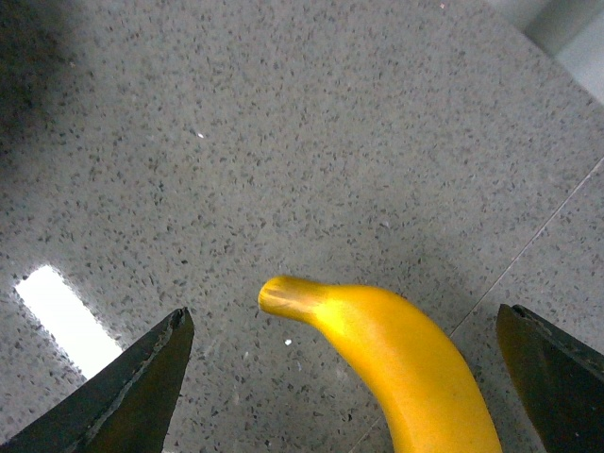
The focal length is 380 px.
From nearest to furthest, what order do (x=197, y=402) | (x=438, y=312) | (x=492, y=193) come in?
(x=197, y=402), (x=438, y=312), (x=492, y=193)

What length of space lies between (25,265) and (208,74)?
0.129 m

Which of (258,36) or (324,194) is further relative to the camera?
(258,36)

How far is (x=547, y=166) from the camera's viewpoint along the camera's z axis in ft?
0.681

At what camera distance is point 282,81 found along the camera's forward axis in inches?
8.11

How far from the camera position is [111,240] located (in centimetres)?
17.2

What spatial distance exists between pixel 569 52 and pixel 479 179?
12.1 centimetres

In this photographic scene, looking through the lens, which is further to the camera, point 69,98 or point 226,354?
point 69,98

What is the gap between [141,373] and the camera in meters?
0.074

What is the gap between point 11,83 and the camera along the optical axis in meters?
0.191

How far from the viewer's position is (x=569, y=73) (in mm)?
230

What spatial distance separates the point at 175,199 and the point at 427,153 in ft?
0.436

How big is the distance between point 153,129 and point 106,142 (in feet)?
0.077

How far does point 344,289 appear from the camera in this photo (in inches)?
6.12

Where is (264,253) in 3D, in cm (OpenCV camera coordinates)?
(-1.8, 1.1, 17.7)

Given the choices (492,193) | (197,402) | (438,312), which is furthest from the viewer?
(492,193)

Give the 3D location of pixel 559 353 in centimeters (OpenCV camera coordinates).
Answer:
(5.4, 2.6, 7.8)

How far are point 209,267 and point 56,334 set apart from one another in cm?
6.9

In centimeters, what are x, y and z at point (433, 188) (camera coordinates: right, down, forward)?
(6.8, -2.2, 19.6)

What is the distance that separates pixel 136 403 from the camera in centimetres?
7.2

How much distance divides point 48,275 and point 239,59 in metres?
0.145

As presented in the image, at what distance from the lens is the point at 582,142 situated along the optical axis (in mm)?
215

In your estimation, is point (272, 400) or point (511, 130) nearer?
point (272, 400)
